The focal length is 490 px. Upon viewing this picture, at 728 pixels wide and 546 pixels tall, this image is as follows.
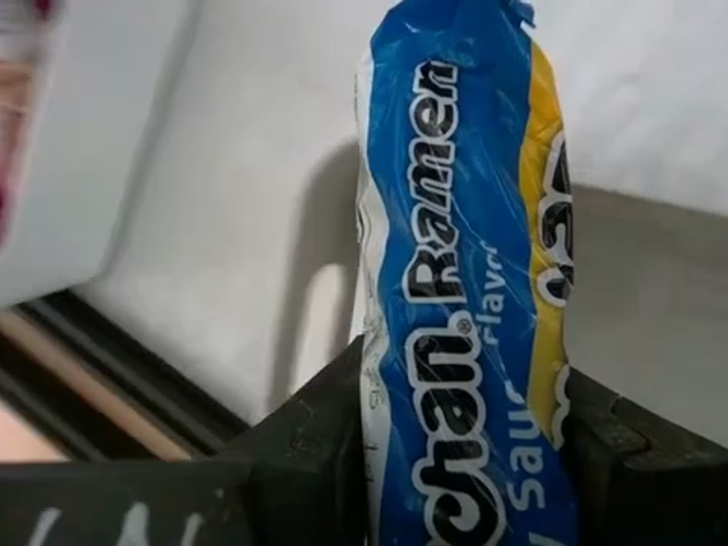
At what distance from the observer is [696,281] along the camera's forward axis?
15.6 cm

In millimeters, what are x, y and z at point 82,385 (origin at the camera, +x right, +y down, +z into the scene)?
(-142, 57, 257)

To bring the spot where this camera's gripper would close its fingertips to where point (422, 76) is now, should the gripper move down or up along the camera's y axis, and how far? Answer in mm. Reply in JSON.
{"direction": "up", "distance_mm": 47}

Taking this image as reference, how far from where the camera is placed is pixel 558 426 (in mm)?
61

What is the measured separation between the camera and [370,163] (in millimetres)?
70

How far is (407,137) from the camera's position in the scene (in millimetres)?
67

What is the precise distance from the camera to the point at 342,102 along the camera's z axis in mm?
197

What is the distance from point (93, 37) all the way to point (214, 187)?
71 millimetres

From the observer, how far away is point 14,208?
18.9 cm

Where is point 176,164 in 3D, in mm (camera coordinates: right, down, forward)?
(-86, -50, 232)

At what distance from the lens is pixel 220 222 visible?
0.745 feet

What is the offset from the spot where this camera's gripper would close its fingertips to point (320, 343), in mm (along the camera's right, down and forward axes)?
(-37, 11, 108)

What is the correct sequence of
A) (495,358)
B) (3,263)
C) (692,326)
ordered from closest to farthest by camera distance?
1. (495,358)
2. (692,326)
3. (3,263)

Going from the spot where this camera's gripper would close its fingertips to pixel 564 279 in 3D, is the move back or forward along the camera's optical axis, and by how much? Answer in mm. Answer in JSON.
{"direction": "back", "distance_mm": 43}

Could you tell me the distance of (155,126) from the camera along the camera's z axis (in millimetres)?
229

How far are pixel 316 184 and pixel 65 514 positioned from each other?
0.585ft

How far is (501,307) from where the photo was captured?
0.206 feet

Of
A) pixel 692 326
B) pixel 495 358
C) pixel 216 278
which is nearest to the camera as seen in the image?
pixel 495 358

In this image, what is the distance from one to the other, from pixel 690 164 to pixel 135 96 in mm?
212

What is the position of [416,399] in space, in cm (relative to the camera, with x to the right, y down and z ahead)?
(0.7, 1.6, 6.1)

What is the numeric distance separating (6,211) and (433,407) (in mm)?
196

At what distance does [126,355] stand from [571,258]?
0.237 metres

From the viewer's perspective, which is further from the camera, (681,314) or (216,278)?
(216,278)

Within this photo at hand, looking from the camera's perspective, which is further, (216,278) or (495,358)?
(216,278)

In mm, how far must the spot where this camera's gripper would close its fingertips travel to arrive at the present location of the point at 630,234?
97

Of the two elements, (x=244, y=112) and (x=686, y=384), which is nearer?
(x=686, y=384)

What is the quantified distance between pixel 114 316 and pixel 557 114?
0.821ft
